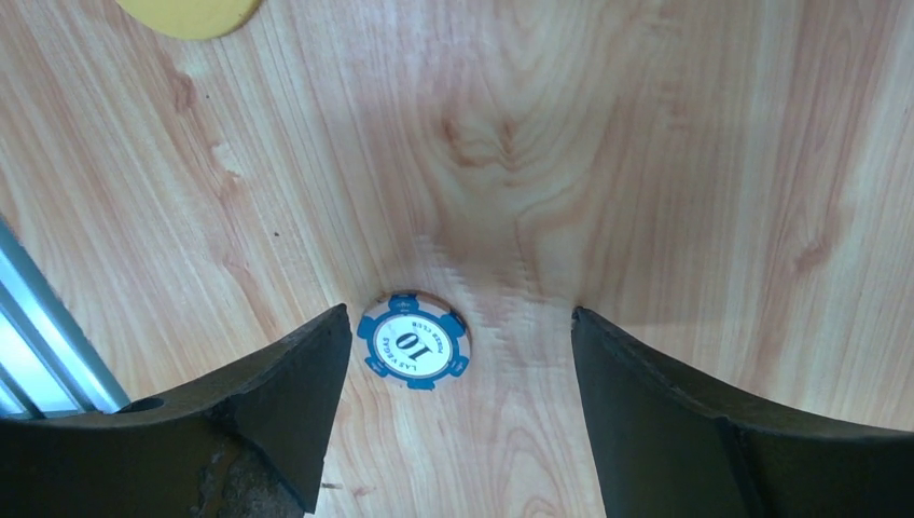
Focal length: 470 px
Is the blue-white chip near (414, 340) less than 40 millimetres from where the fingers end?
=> Yes
